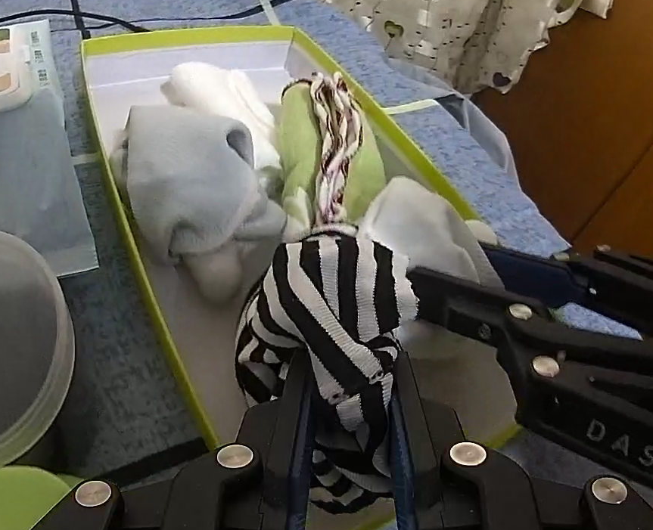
As far as I can tell, pixel <225, 505> is 2.7 inches from the camera.
Pixel <323, 302> and pixel <225, 505> sit about 2.1 inches from each other.
A string stretched from pixel <323, 189> to pixel <527, 348> would measure 4.2 inches.
The offset in depth of pixel <323, 189> relative to pixel <219, 523> is 5.1 inches.
The segment joining pixel <640, 359> and pixel <219, 523> has a length of 4.4 inches.
